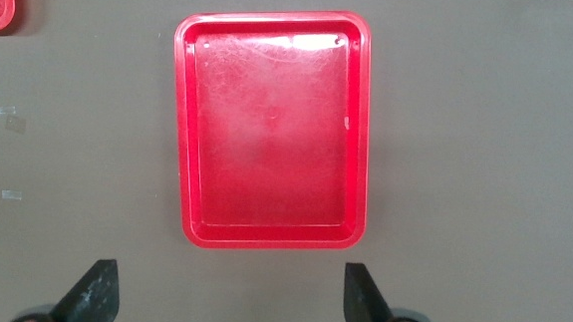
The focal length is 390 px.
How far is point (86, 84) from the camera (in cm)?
56.5
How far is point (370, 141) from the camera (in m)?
0.56
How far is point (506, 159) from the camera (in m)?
0.56
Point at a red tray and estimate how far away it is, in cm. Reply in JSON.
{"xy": [272, 86], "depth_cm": 55.3}
